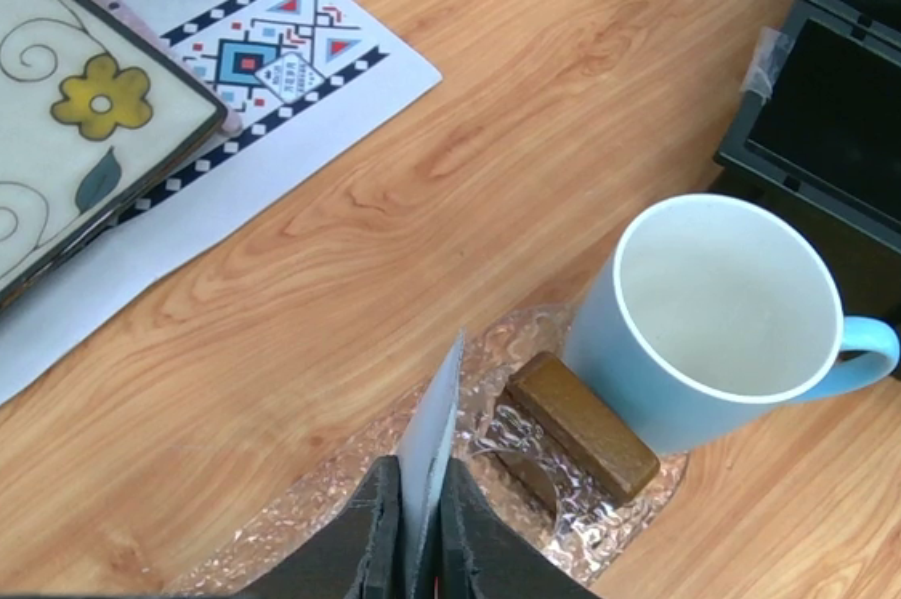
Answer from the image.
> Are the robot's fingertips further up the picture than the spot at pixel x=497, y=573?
yes
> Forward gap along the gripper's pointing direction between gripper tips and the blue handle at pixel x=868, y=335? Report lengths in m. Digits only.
0.090
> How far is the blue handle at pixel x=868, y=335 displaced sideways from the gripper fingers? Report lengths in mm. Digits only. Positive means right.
159
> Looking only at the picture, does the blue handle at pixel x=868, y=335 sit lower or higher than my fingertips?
higher
